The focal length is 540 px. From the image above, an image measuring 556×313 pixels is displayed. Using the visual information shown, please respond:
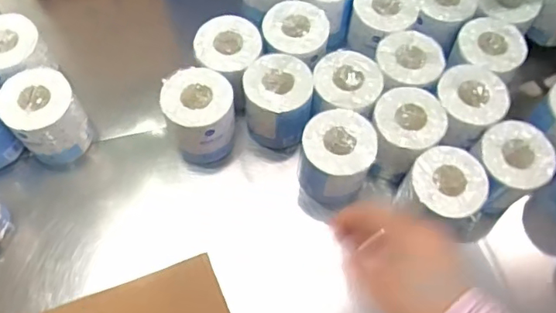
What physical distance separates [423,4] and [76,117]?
1.793 feet

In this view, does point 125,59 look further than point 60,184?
Yes

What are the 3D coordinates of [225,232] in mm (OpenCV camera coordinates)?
(-84, 122, 865)

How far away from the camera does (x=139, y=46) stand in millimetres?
1136

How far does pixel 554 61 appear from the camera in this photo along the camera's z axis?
99.6cm

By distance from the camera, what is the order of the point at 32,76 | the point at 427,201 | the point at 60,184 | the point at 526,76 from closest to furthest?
the point at 427,201 → the point at 32,76 → the point at 60,184 → the point at 526,76

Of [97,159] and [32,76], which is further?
[97,159]

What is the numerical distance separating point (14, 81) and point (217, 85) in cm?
28.9

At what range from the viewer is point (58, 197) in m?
0.84

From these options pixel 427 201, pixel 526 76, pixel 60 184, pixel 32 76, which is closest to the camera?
pixel 427 201

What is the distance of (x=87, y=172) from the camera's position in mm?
854

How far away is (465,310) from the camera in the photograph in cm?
34.6

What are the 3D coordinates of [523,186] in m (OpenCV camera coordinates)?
(0.322, 0.039, 0.704)

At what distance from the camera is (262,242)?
2.796ft

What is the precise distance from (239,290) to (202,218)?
0.427 ft

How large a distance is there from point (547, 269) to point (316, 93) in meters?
0.49

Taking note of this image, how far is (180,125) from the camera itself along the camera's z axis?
0.73 meters

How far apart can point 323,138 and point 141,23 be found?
1.892 ft

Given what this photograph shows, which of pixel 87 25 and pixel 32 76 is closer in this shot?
pixel 32 76

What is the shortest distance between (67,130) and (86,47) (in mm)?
374

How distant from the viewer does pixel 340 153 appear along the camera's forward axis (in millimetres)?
713

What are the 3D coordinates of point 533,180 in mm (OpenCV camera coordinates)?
(337, 32, 707)

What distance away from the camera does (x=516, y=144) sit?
0.72m
